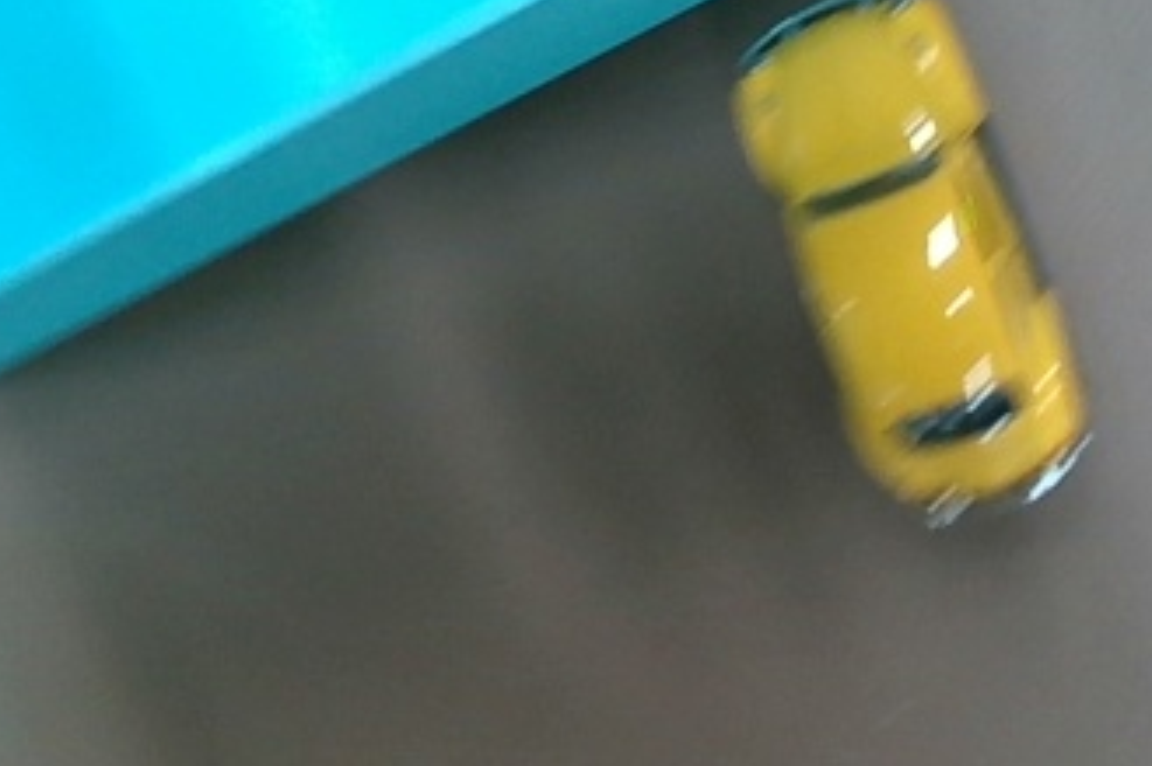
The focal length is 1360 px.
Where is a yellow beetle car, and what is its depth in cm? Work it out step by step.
Pixel: (863, 110)
Opposite edges: (820, 5), (1003, 501)
Span in pixels = sqrt((1003 - 820)^2 + (501 - 5)^2) = 529 px
Actual span ≈ 10.3 cm
Depth = focal length * actual span / span in pixels = 1360 * 10.3 / 529 = 26.5 cm
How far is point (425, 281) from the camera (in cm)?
31.6
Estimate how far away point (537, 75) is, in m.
0.285
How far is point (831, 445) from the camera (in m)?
0.297
